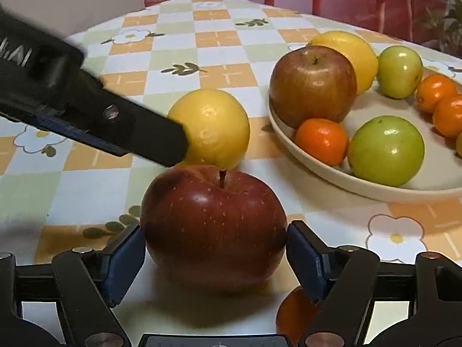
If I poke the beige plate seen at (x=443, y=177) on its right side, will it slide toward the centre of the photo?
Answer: yes
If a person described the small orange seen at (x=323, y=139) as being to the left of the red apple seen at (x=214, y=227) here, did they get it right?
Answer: no
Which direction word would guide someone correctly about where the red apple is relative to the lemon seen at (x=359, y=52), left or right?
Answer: left
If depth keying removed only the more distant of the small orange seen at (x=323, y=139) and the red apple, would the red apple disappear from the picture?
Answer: no
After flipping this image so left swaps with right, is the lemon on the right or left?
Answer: left
